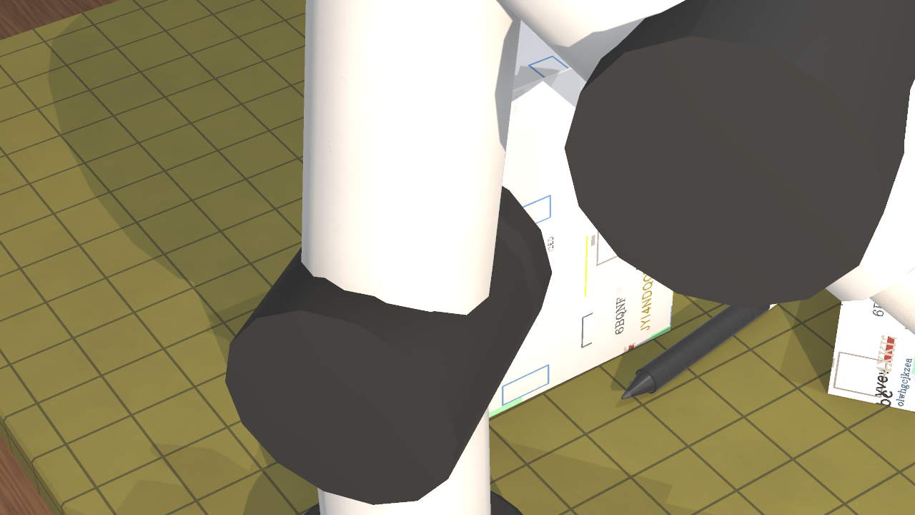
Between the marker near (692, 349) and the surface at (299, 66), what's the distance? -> 415 mm
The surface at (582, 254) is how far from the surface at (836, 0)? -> 409 mm
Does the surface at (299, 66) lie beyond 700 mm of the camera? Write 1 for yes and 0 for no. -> 1
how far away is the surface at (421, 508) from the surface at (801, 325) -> 355 mm
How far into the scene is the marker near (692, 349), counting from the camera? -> 1002 mm
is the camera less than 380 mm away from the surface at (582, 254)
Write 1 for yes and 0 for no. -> 0
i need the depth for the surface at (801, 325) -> 1037 mm
